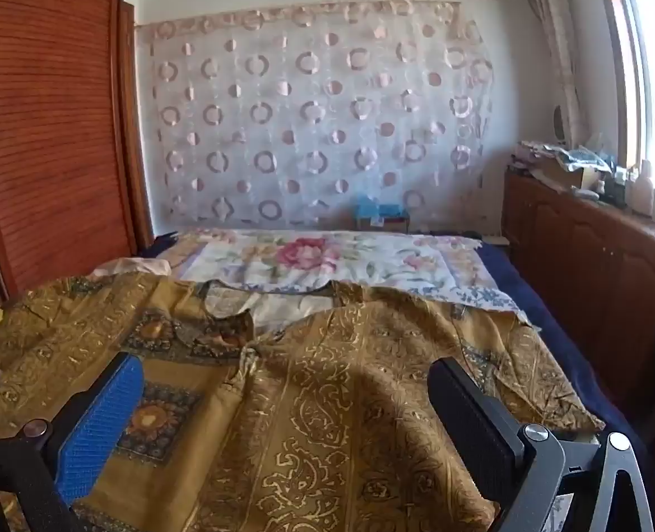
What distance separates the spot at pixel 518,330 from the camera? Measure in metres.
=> 0.37 m
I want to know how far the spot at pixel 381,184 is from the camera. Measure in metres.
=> 2.10 m
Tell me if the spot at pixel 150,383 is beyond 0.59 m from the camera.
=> no
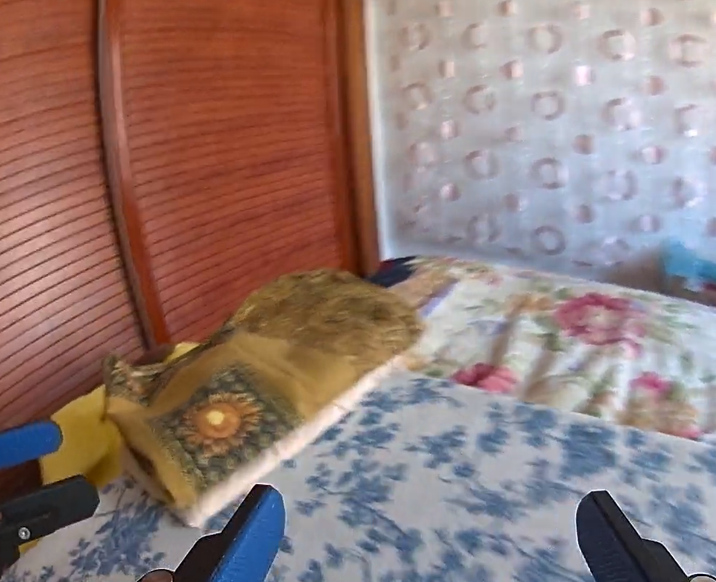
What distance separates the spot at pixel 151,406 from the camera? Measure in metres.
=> 0.36 m
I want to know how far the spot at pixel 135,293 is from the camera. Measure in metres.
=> 0.83 m
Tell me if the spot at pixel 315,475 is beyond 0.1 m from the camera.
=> yes
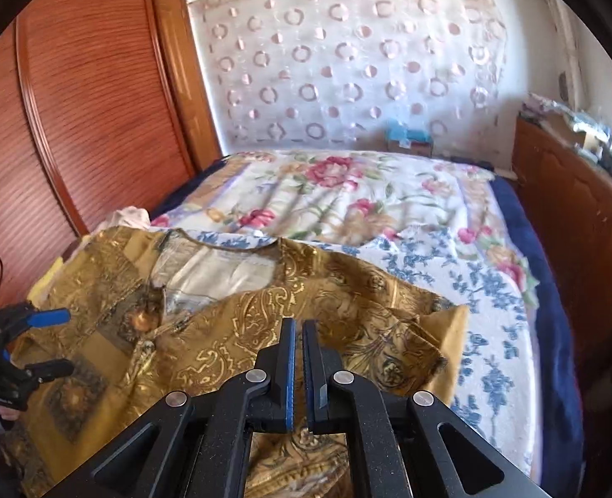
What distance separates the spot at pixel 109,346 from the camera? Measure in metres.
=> 0.21 m
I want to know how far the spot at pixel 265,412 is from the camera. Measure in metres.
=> 0.06 m
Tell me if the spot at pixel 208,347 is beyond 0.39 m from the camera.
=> no
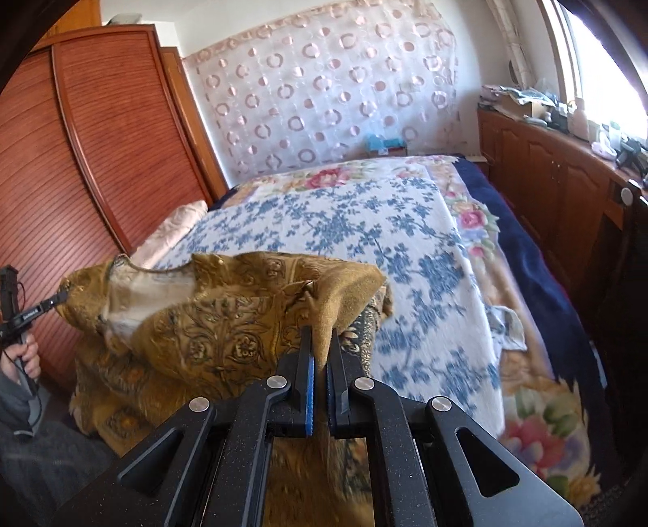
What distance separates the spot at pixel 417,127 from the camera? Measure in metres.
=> 1.69 m
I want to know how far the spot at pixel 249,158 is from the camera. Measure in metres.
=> 2.18 m
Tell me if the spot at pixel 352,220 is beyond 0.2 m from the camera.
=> yes
